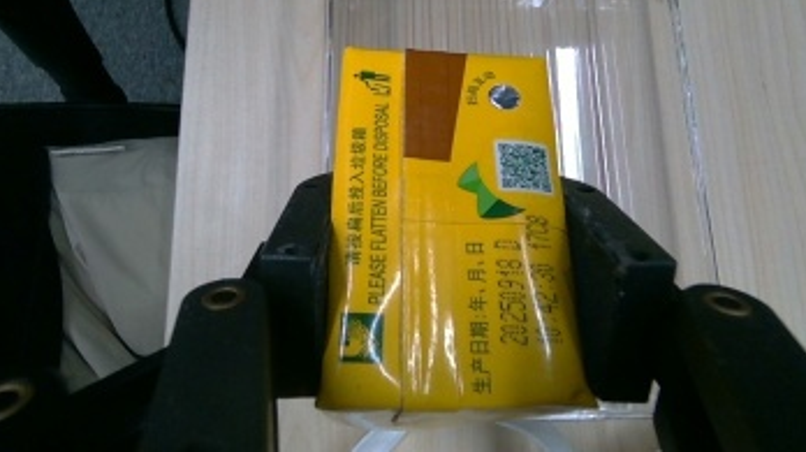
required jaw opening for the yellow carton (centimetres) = 3.4
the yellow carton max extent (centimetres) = 5.5
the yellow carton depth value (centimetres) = 6.7
